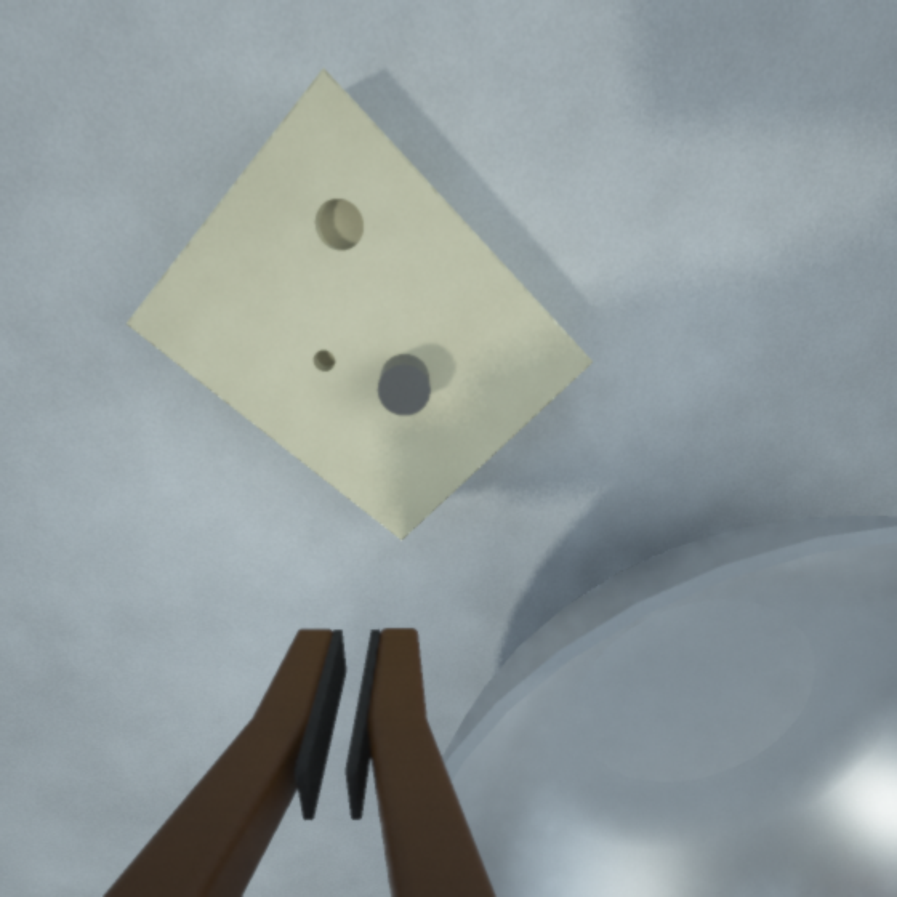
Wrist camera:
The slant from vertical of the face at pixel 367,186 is 90°.
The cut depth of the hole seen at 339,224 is 5 millimetres.
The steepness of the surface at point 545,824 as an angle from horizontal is 42°.
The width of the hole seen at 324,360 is 4 millimetres.
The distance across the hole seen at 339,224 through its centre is 8 millimetres.
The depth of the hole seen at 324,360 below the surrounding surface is 4 millimetres.
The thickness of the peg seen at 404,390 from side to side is 9 millimetres.
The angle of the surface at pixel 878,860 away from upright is 40°.
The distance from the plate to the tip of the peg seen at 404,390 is 9 millimetres.
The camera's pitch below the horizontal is 67°.
